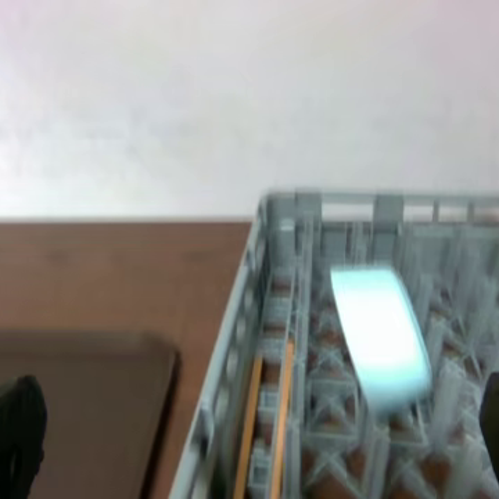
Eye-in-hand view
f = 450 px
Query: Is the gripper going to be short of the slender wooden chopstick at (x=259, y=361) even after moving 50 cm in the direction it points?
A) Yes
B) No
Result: B)
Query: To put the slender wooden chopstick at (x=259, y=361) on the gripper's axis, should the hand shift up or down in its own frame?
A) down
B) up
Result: A)
